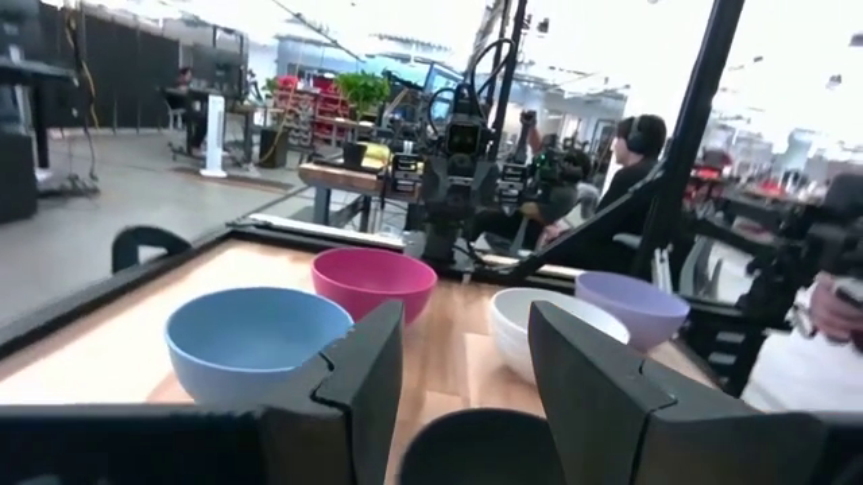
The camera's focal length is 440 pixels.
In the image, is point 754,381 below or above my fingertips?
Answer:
below
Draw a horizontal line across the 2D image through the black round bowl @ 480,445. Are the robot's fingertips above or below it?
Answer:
above
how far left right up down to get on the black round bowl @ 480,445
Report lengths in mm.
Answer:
right 20 millimetres; down 169 millimetres
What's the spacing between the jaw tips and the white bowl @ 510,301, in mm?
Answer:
434 millimetres
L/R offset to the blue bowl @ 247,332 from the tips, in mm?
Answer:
left 188 millimetres
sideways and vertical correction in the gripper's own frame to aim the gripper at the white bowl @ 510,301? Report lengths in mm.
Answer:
right 81 millimetres; down 189 millimetres
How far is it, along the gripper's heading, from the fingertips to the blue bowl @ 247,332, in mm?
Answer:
262 millimetres
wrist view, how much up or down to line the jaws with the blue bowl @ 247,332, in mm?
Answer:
down 161 millimetres
